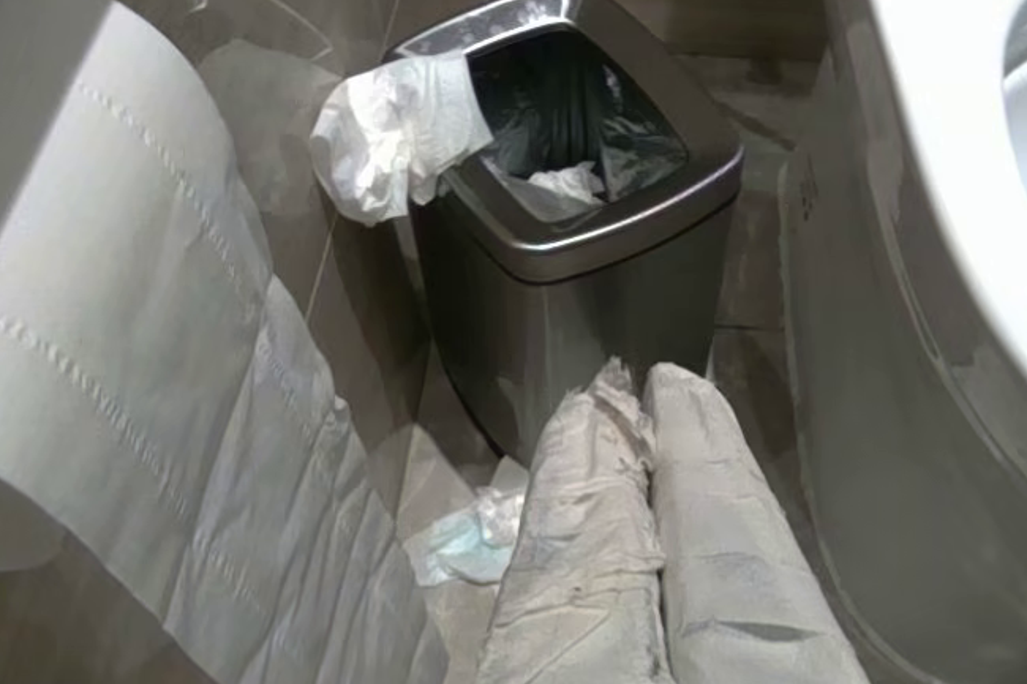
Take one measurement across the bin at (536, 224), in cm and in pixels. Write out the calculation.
Physical size ≈ 21.9 cm
Edges: (417, 246), (738, 188)
Size in pixels = √((738 - 417)² + (246 - 188)²) = 326 px
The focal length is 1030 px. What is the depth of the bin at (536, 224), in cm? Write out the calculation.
Distance from the camera = focal length × physical size / size in pixels = 1030 × 21.9 / 326 = 69.2 cm
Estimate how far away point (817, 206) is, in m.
0.863
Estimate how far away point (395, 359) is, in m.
0.821
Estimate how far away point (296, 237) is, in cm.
58.0
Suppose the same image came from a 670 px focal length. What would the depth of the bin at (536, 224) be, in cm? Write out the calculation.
Distance from the camera = focal length × physical size / size in pixels = 670 × 21.9 / 326 = 45.0 cm
